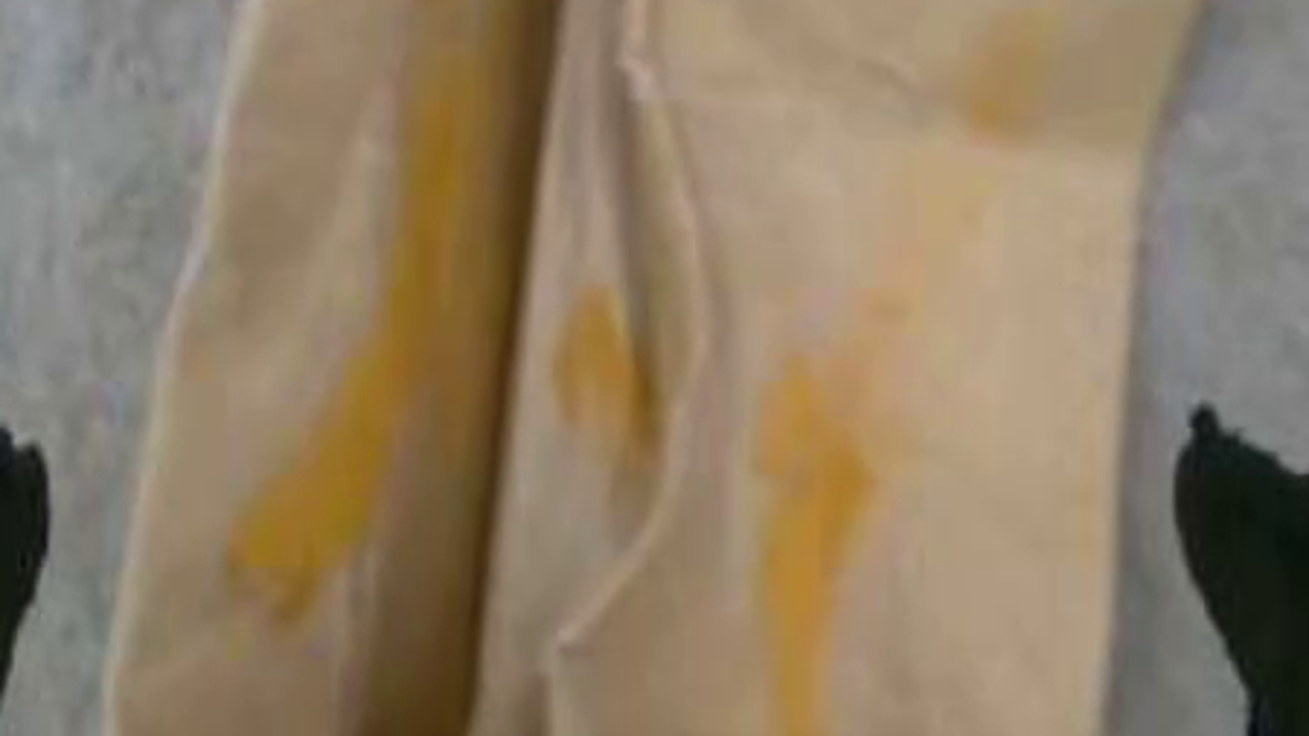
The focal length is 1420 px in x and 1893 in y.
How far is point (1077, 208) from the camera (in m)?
0.19
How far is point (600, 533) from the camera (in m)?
0.21
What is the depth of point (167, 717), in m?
0.17
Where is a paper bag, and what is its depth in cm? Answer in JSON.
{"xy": [682, 327], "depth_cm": 20.0}
